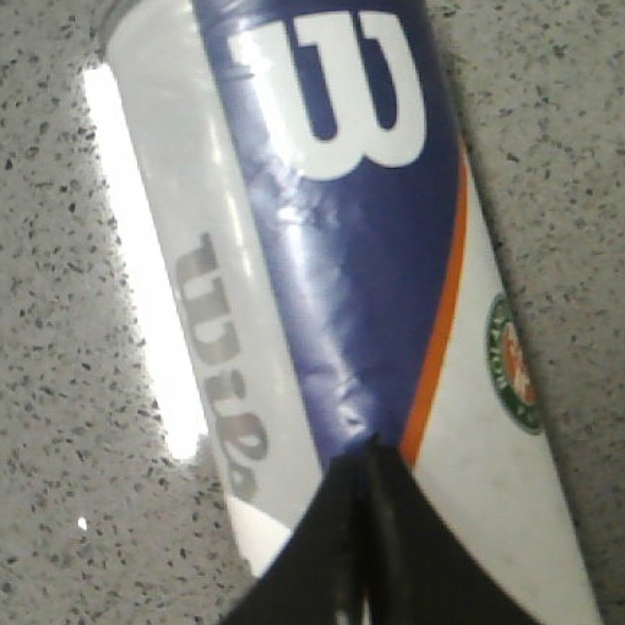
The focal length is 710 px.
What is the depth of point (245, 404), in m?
0.125
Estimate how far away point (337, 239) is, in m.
0.117
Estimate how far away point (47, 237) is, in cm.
18.8
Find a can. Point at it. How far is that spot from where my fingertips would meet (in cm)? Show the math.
Where the fingertips would meet: at (367, 504), depth: about 11.7 cm
Can: at (323, 239), depth: about 11.7 cm
Ahead = object depth - fingertip depth = 11.7 - 11.7 = 0.0 cm
Right of the fingertips: about -0.7 cm
Down from the fingertips: about -4.4 cm
Distance = sqrt(ahead^2 + right^2 + down^2) = sqrt(0.0^2 + (-0.7)^2 + (-4.4)^2) = 4.5 cm
